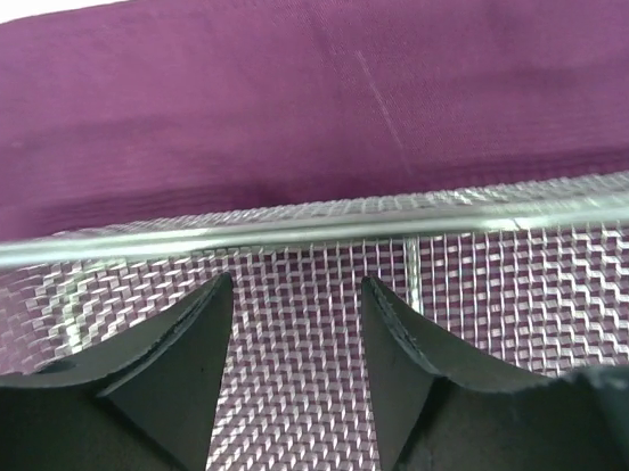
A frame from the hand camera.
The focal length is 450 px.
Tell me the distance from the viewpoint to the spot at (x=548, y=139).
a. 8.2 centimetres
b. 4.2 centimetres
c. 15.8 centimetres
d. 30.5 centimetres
c. 15.8 centimetres
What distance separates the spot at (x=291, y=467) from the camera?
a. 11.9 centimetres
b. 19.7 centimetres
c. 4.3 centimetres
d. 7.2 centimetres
b. 19.7 centimetres
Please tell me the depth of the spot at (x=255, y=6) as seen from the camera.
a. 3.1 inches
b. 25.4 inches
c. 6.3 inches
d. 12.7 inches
c. 6.3 inches
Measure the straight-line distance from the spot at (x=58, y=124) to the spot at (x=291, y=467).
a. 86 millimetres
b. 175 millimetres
b. 175 millimetres
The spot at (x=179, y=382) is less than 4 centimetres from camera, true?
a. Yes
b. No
b. No
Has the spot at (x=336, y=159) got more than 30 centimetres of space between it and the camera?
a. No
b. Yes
a. No
